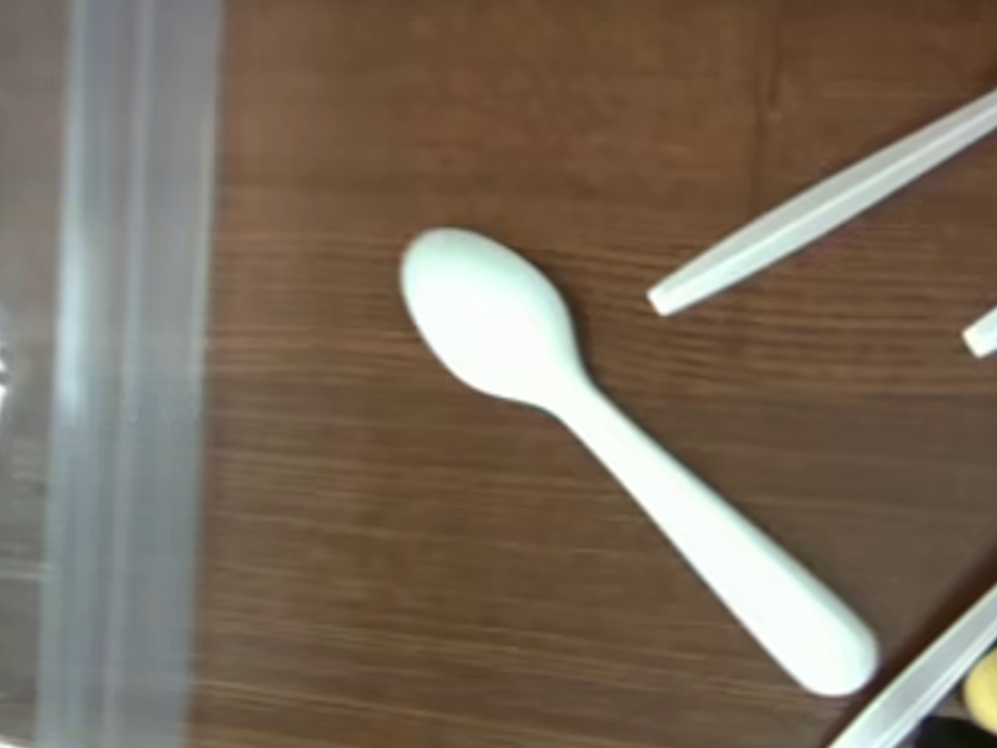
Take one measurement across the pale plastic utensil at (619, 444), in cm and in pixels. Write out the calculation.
Physical size ≈ 16.2 cm
Opposite edges: (415, 240), (859, 684)
Size in the image = √((859 − 415)² + (684 − 240)²) = 628 px
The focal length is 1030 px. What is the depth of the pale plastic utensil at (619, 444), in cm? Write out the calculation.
Depth = focal length × physical size ÷ size in the image = 1030 × 16.2 ÷ 628 = 26.6 cm
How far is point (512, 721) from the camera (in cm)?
27.3
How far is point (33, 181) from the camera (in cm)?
28.2
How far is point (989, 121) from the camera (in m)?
0.256
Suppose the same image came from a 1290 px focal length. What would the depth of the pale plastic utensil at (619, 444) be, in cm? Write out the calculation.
Depth = focal length × physical size ÷ size in the image = 1290 × 16.2 ÷ 628 = 33.3 cm
